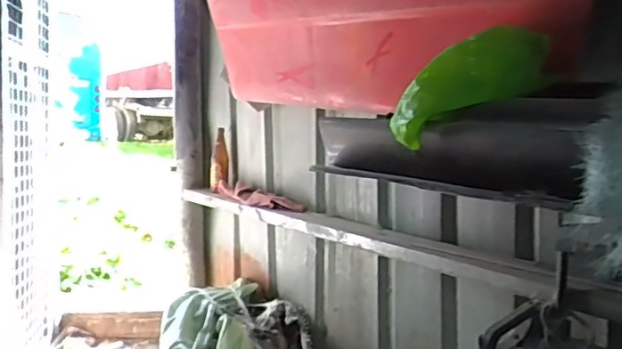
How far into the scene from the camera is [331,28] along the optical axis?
4.826ft

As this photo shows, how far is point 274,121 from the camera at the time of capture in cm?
188.6

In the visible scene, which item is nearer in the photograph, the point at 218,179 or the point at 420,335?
the point at 420,335

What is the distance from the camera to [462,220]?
4.504 feet

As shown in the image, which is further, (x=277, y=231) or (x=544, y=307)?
(x=277, y=231)

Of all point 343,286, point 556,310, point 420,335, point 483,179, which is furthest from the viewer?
point 343,286

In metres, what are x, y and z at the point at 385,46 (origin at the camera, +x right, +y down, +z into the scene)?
(0.179, -0.307, 1.329)

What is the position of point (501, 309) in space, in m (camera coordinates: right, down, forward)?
(0.428, 0.303, 1.244)

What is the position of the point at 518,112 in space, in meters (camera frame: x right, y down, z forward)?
(0.313, -0.094, 0.837)

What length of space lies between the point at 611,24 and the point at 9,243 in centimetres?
186.0

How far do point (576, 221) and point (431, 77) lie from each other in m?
0.382

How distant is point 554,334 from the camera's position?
1.074 metres

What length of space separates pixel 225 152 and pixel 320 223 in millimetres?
645

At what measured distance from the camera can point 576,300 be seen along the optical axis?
1.055 metres

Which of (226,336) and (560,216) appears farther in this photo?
(226,336)

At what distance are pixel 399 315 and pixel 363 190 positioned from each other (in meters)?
0.366

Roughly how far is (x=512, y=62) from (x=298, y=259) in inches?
43.71

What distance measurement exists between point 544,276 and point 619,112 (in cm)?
49.9

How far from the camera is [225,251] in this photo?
2188 millimetres

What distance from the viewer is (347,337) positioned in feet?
5.507

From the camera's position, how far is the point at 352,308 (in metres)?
1.662

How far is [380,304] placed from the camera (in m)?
1.583

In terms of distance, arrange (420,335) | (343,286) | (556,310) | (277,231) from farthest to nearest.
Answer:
(277,231) → (343,286) → (420,335) → (556,310)
